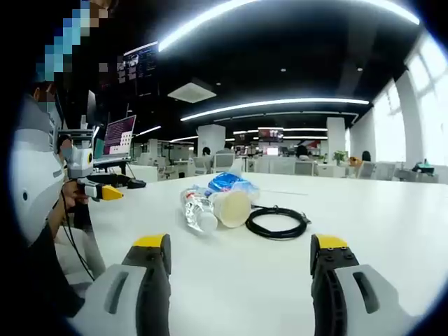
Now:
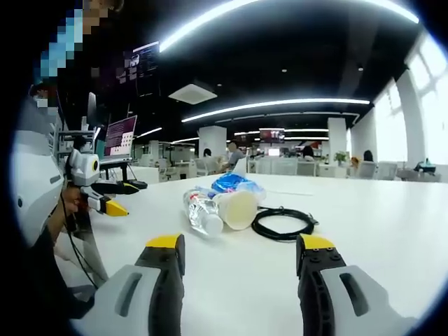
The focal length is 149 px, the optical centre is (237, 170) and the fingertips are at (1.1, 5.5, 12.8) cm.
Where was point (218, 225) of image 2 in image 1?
[213, 223]
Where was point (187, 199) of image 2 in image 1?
[183, 197]
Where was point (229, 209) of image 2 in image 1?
[223, 208]
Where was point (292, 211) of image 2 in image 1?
[286, 210]
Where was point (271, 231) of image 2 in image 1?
[265, 229]
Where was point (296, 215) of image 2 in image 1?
[290, 214]
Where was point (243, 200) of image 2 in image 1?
[238, 199]
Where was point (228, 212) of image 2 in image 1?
[223, 210]
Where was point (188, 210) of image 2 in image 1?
[185, 208]
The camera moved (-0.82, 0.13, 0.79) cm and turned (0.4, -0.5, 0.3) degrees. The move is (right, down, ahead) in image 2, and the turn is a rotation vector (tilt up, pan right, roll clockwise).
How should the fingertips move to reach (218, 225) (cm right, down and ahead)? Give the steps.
Match in image 1: (213, 223)
Lens distortion: small
With the camera's turn undone = (213, 223) rotated by (-0.4, 0.5, -0.3) degrees = (215, 224)
Shift in x = 215 - 218 = -3 px, too small to triangulate
Estimated depth: about 22.8 cm
Right of the camera: about -3.1 cm
Down from the camera: about 8.9 cm
From the fingertips = (right, down, depth) - fingertips = (-3.1, 8.9, 22.8) - (1.1, 5.5, 12.8) = (-4.2, 3.4, 10.0) cm
Between the fingers? no
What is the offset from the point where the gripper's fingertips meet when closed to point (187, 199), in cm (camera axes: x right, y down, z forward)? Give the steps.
Match in image 1: (183, 197)
Lens distortion: small
With the camera's turn undone = (183, 197) rotated by (-0.4, 0.5, -0.3) degrees = (185, 198)
Shift in x = 185 - 187 = -2 px, too small to triangulate
Estimated depth: about 31.3 cm
Right of the camera: about -11.3 cm
Down from the camera: about 6.4 cm
From the fingertips = (right, down, depth) - fingertips = (-11.3, 6.4, 31.3) - (1.1, 5.5, 12.8) = (-12.4, 0.9, 18.5) cm
Between the fingers? no
